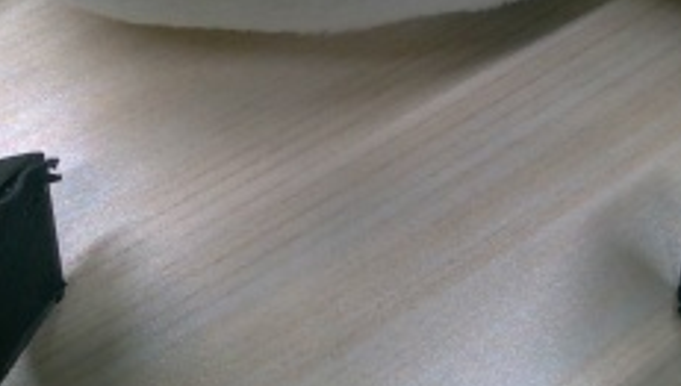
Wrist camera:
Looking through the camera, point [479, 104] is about 11.2 cm away.
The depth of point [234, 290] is 9.8 cm.
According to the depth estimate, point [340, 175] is 10.6 cm from the camera.
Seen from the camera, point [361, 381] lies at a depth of 9.4 cm.
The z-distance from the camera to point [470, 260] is 10.1 cm.
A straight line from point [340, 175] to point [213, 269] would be 2.5 cm long.
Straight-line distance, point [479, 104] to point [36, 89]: 7.7 cm.
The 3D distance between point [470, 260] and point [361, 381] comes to 2.5 cm.
